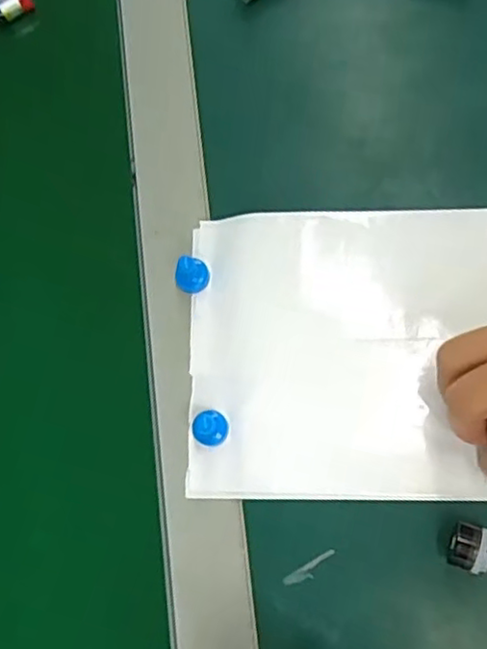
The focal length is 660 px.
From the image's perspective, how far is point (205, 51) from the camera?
0.410 meters

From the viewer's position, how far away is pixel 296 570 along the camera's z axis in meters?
0.324

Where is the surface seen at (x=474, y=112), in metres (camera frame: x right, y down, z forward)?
(0.132, -0.120, 0.388)

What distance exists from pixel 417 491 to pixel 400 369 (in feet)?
0.214

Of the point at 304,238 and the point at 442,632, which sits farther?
the point at 304,238

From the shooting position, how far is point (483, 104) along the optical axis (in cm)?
38.9

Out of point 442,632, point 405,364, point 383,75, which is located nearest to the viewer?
point 442,632

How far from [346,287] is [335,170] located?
0.069m

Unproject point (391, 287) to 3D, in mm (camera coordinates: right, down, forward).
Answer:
(80, -20, 360)

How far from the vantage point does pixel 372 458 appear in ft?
1.105

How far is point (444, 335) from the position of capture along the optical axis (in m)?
0.352

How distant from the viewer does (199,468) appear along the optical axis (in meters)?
0.344

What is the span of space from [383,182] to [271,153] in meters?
0.065

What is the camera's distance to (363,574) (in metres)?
0.320

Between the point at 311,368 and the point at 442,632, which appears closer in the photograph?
the point at 442,632

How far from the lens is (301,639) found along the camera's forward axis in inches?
12.34

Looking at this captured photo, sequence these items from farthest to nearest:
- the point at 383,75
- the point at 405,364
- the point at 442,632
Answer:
the point at 383,75 → the point at 405,364 → the point at 442,632

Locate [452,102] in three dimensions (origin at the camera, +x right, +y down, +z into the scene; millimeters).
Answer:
(120, -127, 389)

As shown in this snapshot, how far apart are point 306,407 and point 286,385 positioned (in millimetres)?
16

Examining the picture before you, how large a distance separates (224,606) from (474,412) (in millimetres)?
155

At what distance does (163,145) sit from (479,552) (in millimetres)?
279

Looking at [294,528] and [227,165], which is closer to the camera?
[294,528]

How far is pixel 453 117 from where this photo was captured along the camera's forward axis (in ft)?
1.274
